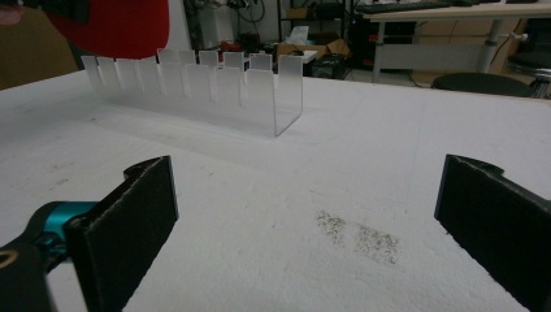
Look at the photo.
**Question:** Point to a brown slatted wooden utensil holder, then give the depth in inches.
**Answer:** This image doesn't seem to have a brown slatted wooden utensil holder in it.

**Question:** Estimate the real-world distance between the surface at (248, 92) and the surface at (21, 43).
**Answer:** 73.8 in

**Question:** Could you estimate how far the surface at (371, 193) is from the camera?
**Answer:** 8.0 in

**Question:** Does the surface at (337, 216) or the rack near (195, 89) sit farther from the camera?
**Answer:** the rack near (195, 89)

